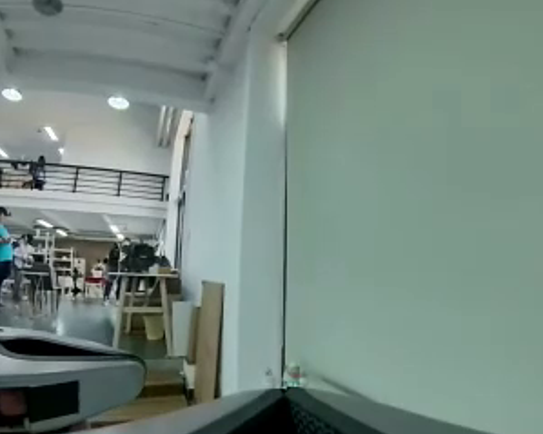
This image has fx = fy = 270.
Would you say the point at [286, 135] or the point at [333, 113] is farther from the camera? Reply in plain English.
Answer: Probably the point at [286, 135].
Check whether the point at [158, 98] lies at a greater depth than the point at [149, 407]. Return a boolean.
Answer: true
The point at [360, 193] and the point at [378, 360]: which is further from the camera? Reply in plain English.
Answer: The point at [360, 193] is further away.
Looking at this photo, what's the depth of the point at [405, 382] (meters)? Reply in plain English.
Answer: Roughly 0.600 metres from the viewpoint.
